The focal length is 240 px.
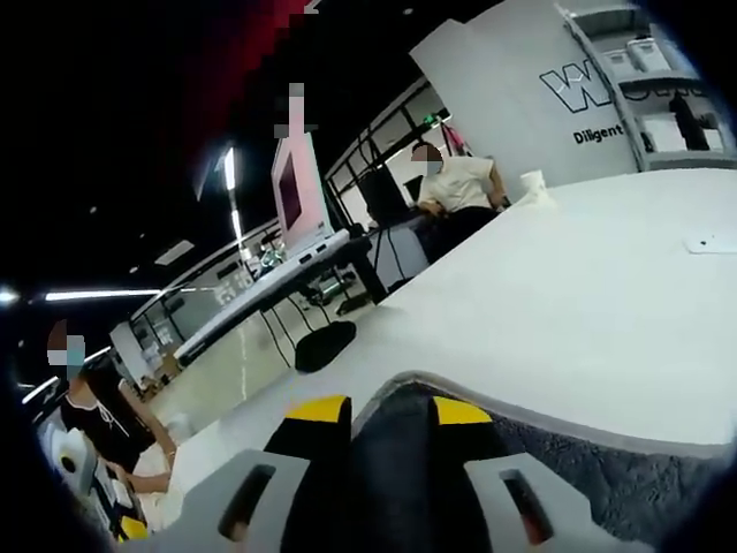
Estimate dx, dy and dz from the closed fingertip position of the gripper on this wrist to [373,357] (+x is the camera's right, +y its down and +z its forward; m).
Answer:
(-0.021, 0.020, 0.127)

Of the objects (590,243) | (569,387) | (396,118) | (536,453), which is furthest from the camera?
(396,118)

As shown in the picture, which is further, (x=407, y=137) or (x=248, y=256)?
(x=248, y=256)

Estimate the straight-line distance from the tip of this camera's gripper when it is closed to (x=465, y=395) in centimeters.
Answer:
4.0

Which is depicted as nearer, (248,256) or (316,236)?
(316,236)

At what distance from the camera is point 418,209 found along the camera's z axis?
197.7 centimetres

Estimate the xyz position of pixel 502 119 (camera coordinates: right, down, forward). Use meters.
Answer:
(1.117, -1.568, 1.659)

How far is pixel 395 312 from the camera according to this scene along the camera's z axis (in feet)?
1.114

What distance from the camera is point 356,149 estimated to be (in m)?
4.077

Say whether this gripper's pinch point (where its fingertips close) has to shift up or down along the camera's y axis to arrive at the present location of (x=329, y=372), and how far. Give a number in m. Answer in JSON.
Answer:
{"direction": "down", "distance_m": 0.043}

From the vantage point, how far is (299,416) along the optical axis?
0.278ft

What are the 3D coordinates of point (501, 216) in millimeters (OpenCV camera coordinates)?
(320, -192, 580)

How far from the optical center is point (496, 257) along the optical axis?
0.343 m

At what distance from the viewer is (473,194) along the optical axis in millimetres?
1617

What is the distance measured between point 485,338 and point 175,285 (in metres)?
6.300

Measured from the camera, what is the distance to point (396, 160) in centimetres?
366.8

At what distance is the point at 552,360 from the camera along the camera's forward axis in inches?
5.18

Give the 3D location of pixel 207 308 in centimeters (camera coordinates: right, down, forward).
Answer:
(-397.0, 46.9, 448.0)

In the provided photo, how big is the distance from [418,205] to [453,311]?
1766mm

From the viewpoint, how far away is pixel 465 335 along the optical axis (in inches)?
8.36

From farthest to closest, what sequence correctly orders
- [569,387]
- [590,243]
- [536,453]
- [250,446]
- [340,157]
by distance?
[340,157]
[590,243]
[250,446]
[569,387]
[536,453]

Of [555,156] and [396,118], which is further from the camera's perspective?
[396,118]

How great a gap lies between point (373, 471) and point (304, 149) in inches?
14.04

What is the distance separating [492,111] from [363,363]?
2480mm

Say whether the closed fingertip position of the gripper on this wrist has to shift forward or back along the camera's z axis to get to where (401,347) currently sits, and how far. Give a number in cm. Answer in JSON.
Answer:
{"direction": "forward", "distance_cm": 12.0}

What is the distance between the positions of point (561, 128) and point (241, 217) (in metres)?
5.551

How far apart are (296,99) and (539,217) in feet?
1.639
